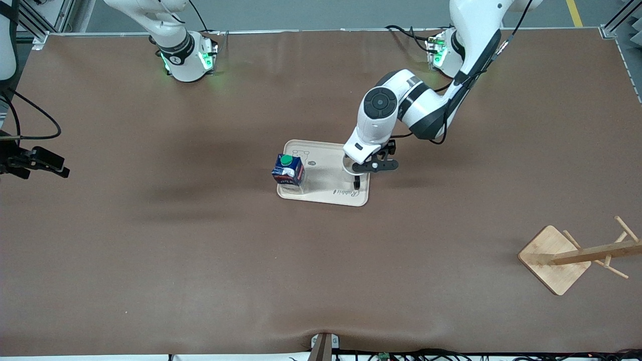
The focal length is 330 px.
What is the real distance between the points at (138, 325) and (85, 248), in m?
0.312
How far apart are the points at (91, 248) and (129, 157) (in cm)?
32.7
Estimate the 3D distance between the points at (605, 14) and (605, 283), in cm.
241.2
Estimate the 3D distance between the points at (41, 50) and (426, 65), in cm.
155.8
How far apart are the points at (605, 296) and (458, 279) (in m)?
0.427
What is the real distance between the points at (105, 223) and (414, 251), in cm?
101.1
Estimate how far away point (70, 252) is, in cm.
106.2
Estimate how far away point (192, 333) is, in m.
0.971
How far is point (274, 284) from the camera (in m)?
1.015
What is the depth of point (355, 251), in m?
1.045
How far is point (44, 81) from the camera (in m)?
1.294
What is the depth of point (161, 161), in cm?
117.0
